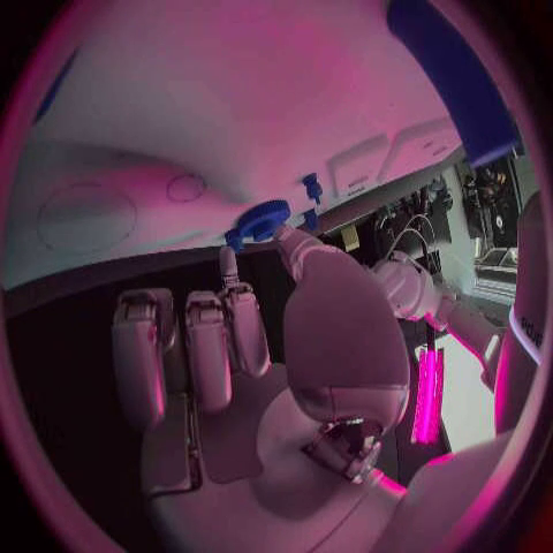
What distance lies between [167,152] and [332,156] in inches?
4.25

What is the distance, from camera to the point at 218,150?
6.0 centimetres

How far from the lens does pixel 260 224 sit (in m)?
0.161

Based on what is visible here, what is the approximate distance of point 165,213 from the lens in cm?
8.7

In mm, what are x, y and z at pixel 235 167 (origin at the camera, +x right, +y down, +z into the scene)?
(-20, -49, 79)

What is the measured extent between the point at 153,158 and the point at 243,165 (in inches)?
1.90

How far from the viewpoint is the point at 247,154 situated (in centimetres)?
7.2

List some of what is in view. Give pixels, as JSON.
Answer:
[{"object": "gear", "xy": [262, 218]}]

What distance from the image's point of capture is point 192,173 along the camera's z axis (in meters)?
0.067

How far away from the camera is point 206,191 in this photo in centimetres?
8.8

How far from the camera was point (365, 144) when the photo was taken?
8.8 cm

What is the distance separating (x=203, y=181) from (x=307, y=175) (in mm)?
84

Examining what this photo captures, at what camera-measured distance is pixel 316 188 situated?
122 millimetres

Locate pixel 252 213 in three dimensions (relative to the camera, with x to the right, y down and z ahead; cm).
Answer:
(-1.8, -4.8, 14.4)
